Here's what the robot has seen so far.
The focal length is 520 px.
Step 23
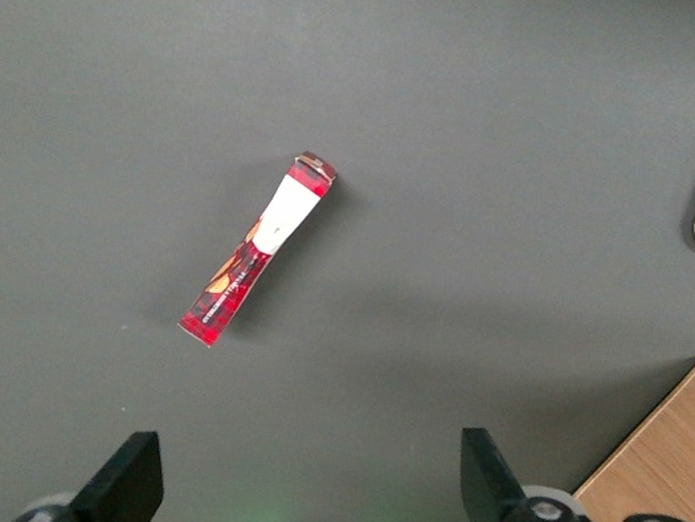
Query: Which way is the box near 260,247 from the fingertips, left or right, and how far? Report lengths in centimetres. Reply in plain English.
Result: Lining my fingers up with the box near 260,247 takes a sideways move of 6.6 cm to the left.
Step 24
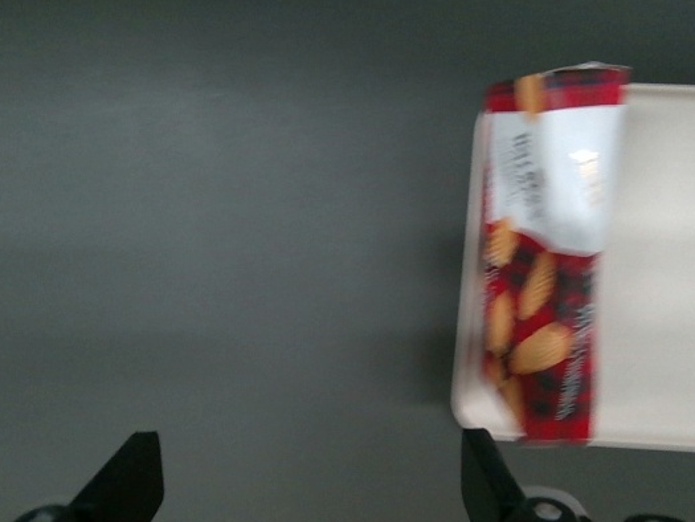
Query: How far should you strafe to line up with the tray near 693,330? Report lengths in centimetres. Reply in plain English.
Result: Measured left/right from the fingertips, the tray near 693,330 sits 27.4 cm to the right.
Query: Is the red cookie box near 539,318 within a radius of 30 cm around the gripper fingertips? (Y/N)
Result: Y
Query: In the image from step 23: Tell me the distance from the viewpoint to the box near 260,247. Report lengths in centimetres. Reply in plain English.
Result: In camera coordinates, the box near 260,247 has a depth of 48.5 cm.
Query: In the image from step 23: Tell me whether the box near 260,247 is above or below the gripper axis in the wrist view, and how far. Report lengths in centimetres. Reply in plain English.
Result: Seen from the wrist camera, the box near 260,247 sits off the gripper axis vertically, at 2.0 cm up.
